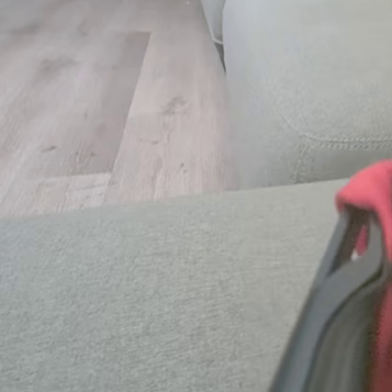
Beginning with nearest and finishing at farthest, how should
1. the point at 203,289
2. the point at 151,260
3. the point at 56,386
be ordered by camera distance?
the point at 56,386
the point at 203,289
the point at 151,260

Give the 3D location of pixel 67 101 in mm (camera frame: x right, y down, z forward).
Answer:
(-335, -263, 1650)

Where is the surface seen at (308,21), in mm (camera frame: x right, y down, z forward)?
(181, -298, 897)

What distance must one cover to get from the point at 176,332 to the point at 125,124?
4.062 ft

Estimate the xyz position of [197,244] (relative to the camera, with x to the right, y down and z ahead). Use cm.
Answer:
(0.2, 2.9, 35.0)

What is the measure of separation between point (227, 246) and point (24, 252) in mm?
123

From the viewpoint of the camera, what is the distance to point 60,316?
30.9 centimetres

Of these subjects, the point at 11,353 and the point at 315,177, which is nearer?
the point at 11,353

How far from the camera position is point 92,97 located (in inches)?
65.81

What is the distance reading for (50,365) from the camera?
279 millimetres

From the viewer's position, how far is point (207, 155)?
129.2 centimetres

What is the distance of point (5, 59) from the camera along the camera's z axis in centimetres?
202.9

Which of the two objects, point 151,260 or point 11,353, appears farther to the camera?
point 151,260

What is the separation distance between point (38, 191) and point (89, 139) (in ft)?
0.776

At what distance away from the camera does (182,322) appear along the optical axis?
0.942 feet

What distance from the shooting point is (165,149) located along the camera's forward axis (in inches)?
52.81

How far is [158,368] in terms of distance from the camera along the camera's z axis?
26.4 centimetres

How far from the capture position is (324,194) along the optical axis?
15.80 inches

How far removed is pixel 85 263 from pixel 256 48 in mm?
620

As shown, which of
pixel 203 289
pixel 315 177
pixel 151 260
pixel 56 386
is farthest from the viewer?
pixel 315 177

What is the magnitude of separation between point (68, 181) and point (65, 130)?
26.4cm

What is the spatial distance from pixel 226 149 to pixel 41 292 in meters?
1.006

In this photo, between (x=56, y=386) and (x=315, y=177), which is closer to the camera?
(x=56, y=386)
